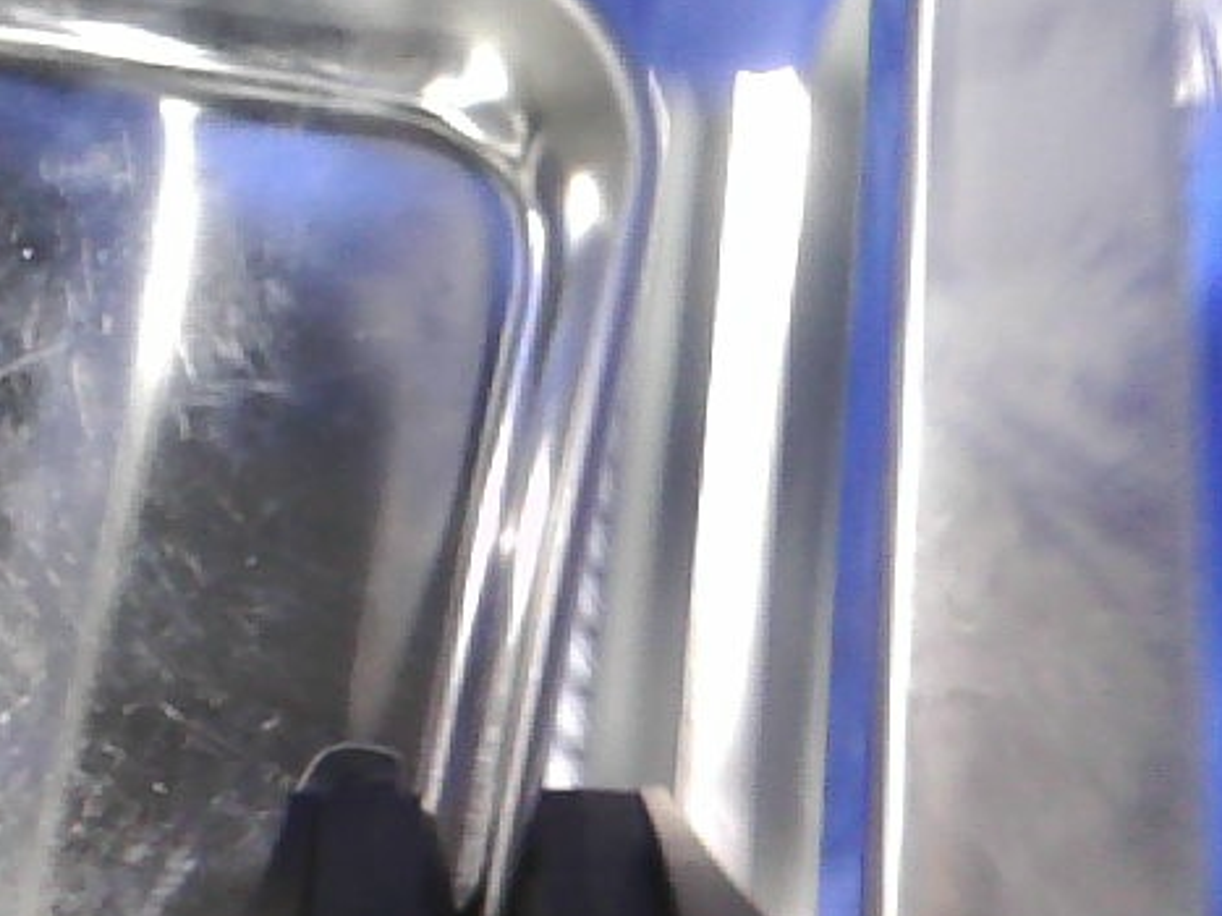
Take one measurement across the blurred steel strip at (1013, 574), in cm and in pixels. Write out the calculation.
True span ~ 3.6 cm
Endpoints: (896, 577), (1197, 570)
Span in the image = sqrt((1197 - 896)**2 + (577 - 570)**2) = 301 px
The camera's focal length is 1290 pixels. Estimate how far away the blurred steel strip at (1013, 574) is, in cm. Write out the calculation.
Distance from the camera = focal length * true span / span in the image = 1290 * 3.6 / 301 = 15.4 cm
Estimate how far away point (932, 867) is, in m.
0.15
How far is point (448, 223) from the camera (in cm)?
21.2
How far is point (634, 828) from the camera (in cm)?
10.8
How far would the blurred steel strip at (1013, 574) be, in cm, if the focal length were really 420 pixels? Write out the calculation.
Distance from the camera = focal length * true span / span in the image = 420 * 3.6 / 301 = 5.0 cm
